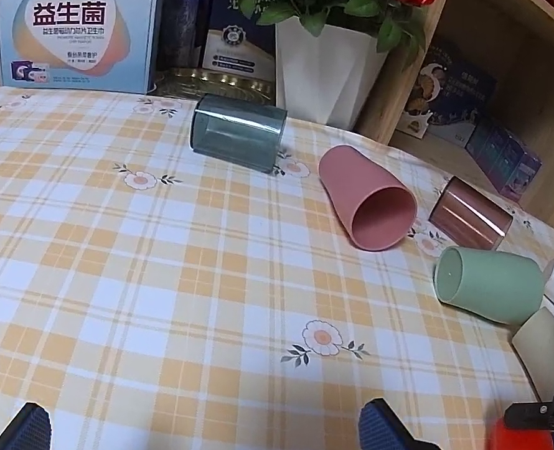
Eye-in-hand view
Between the table @ [93, 278] and the spot at pixel [302, 144], the distance is 32.6 cm.
The direct distance between the spot at pixel [309, 286] and the spot at pixel [106, 425] works out to 18.5 cm.
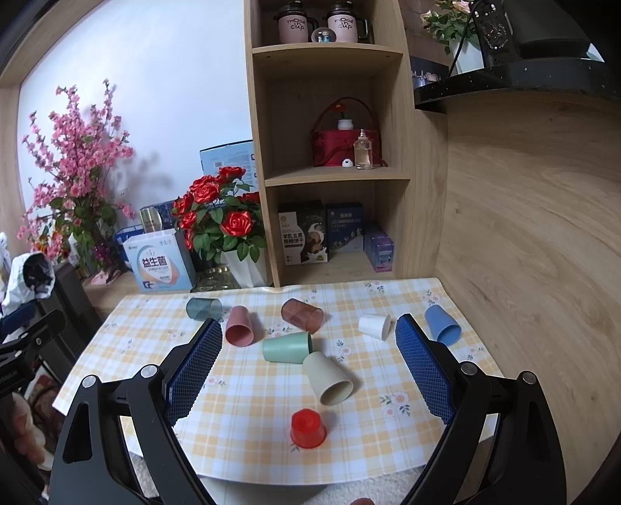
Between the spot at pixel [375, 219] and the small red cup @ [307, 429], the distance is 87.8 cm.
The direct distance between the checked tablecloth @ [248, 392] and the spot at pixel [407, 390] works out to 33.2 cm.
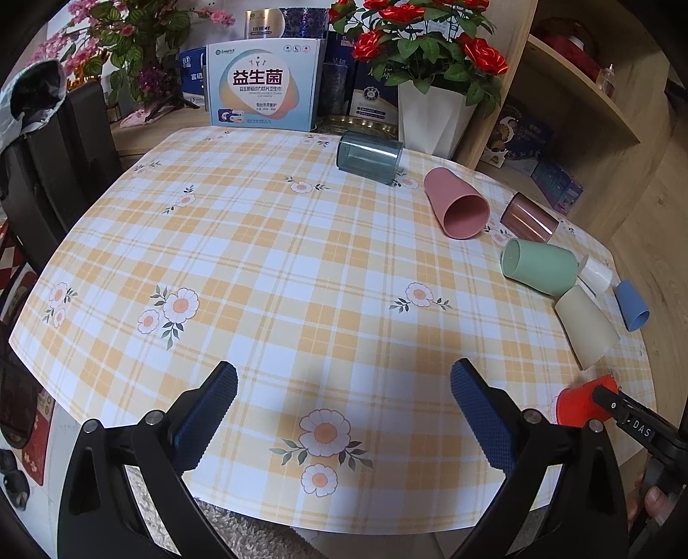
Between the spot at pixel [416, 277] and the flower vase @ [430, 118], the distance is 34.6 cm.
The direct distance between the spot at pixel [283, 496] and the spot at pixel [407, 194] works out to 40.6 cm.
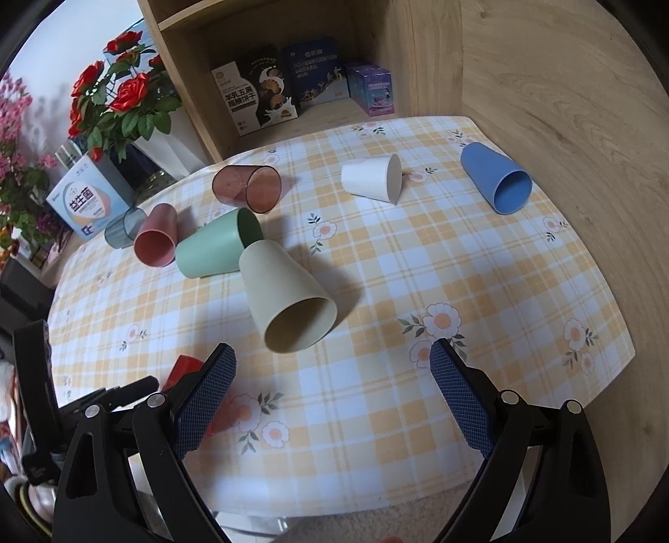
Between the spot at pixel [312, 59] and the spot at pixel [261, 224], the distance is 54.8 cm.
The direct distance between the spot at pixel [382, 267] and the spot at pixel [506, 127] works out to 37.1 cm.
